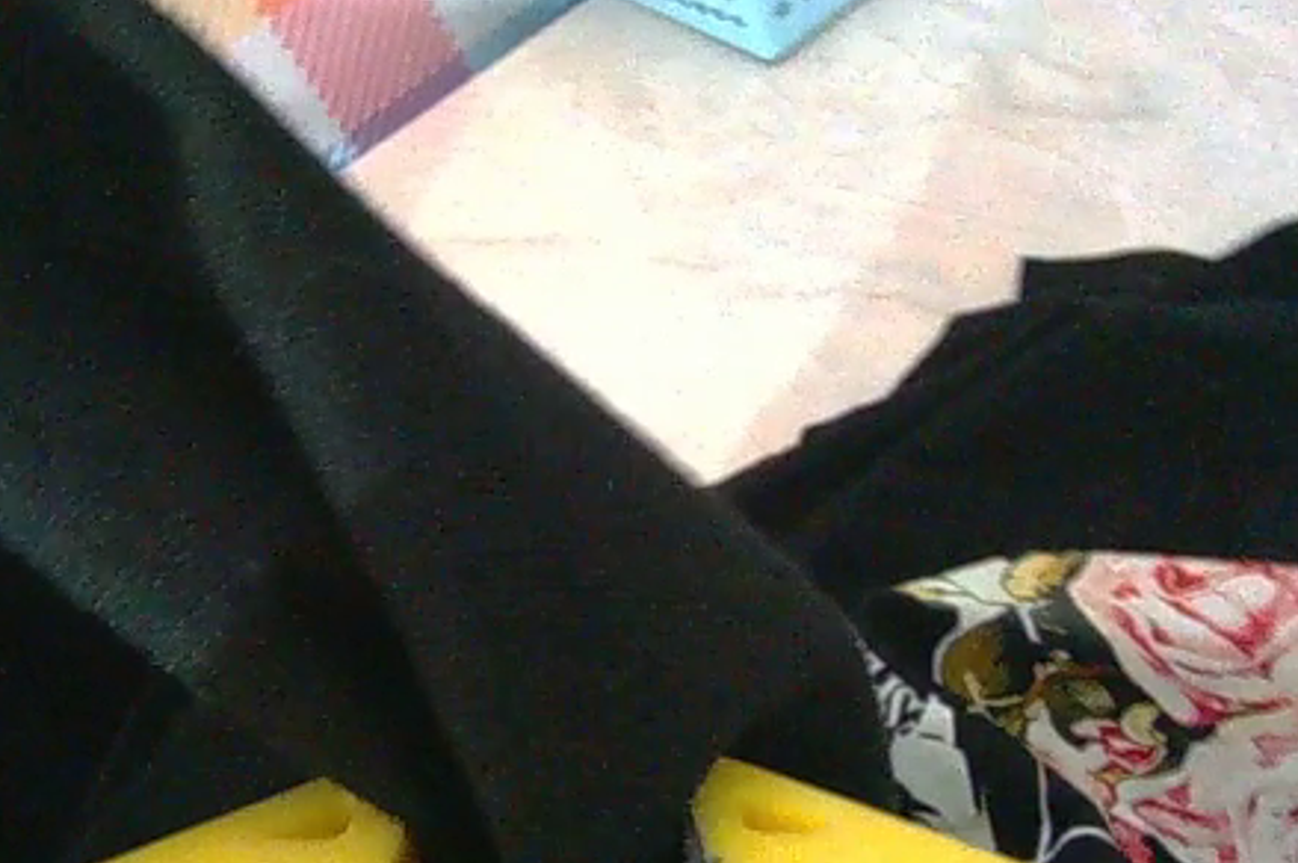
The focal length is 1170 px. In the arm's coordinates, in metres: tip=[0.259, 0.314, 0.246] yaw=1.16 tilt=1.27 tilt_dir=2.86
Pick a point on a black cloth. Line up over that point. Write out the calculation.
Black cloth: pixel (39, 424)
Where the gripper would land: (545, 820)
Error right in the picture ≈ -0.012 m
Error up in the picture ≈ 0.006 m
Picture right, in the arm's axes = (cos(yaw), sin(yaw)) = (cos(1.16), sin(1.16)) = (0.399, 0.917)
Picture up, in the arm's axes = (-sin(yaw), cos(yaw)) = (-0.917, 0.399)
Move = error right × picture right + error up × picture up = -0.012 × (0.399, 0.917) + 0.006 × (-0.917, 0.399) = (-0.010, -0.009) m
Target = tip + move = (0.259, 0.314) + (-0.010, -0.009) = (0.249, 0.305) m
Length of the move = √((-0.010)² + (-0.009)²) = 0.013 m
Lined up already (within 0.02 m)? 0.013 < 0.02, so yes
